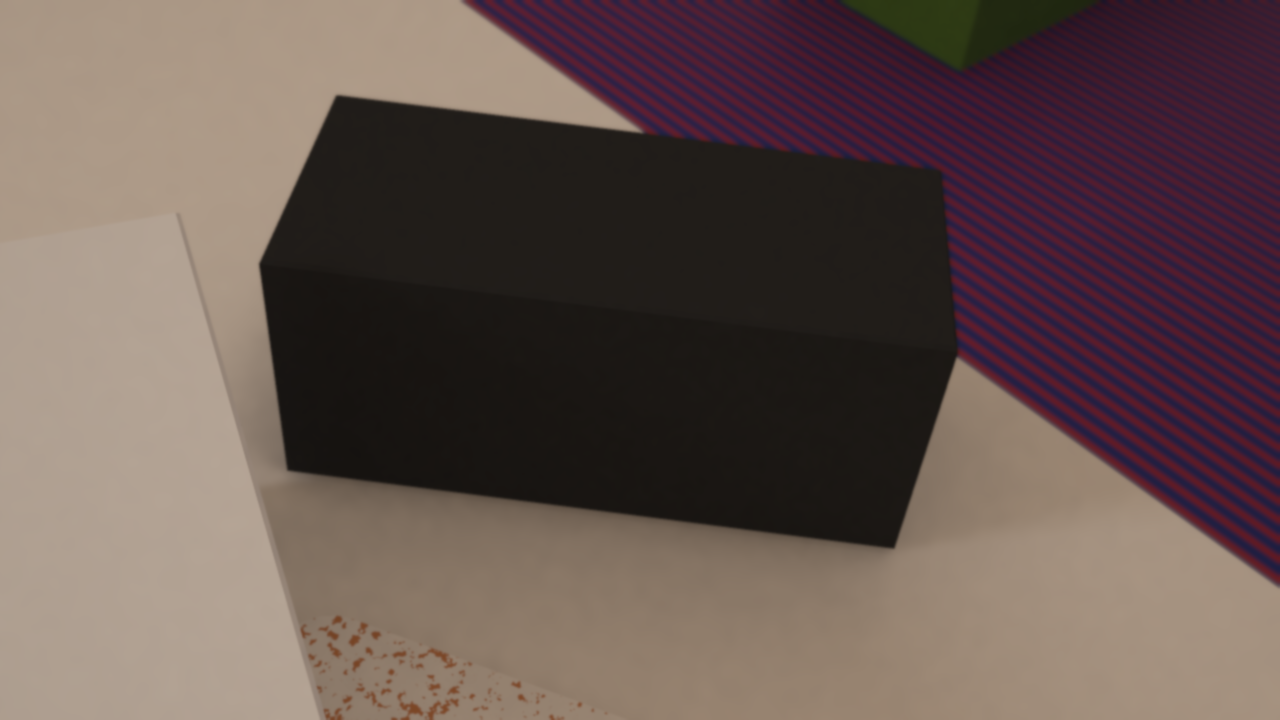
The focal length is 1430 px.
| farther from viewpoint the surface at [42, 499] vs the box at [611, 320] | box at [611, 320] |
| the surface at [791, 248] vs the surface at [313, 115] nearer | surface at [791, 248] |
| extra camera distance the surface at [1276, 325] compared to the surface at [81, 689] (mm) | 1212 |
